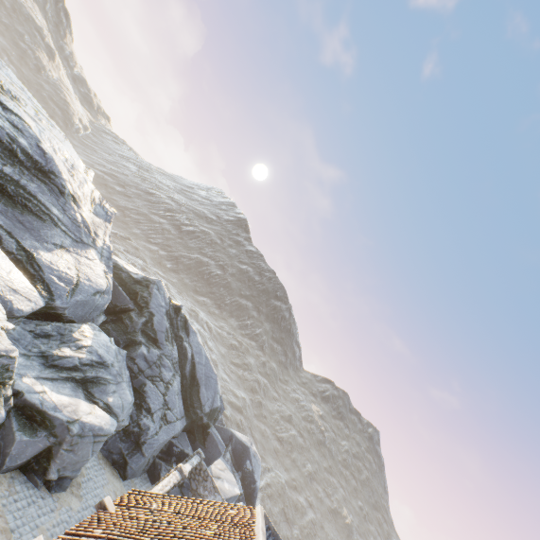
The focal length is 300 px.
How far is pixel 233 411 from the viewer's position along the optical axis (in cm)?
5061

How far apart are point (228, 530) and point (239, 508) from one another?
2065 millimetres

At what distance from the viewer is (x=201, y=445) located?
2270cm

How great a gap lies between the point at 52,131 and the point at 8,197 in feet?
20.2

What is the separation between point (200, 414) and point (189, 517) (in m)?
15.2

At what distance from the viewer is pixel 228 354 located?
72.0 meters

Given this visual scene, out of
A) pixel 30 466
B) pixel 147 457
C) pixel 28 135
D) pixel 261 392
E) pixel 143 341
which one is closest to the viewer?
pixel 30 466

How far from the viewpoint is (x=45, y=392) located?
1151 centimetres

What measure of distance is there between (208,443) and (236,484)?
5.35 metres

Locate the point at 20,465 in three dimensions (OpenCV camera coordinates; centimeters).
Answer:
(-850, 669, 1050)

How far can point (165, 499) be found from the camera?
31.2 feet

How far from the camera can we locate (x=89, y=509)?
1270 centimetres

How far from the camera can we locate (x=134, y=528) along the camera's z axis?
7.26 metres

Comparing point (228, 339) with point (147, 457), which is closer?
point (147, 457)

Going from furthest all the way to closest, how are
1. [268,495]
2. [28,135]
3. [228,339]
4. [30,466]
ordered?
1. [228,339]
2. [268,495]
3. [28,135]
4. [30,466]

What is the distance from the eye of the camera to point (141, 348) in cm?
1965

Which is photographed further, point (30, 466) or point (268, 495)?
point (268, 495)

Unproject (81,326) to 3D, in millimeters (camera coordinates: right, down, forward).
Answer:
(-9520, 2902, 15585)

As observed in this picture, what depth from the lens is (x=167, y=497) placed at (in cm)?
975

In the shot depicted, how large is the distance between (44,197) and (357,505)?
319ft

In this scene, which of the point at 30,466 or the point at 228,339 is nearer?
the point at 30,466

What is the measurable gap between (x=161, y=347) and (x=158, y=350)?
331 millimetres

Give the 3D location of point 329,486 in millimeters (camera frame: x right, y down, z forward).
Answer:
(14078, 51482, 70672)
